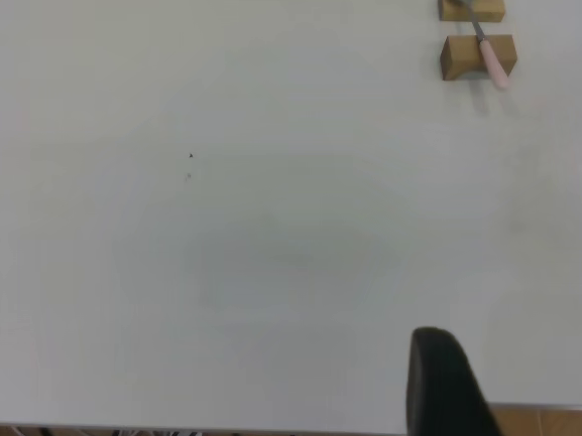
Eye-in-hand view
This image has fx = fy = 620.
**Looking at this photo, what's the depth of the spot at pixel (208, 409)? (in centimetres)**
45.1

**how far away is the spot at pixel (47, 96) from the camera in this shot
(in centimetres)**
57.9

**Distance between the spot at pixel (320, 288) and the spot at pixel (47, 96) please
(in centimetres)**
31.2

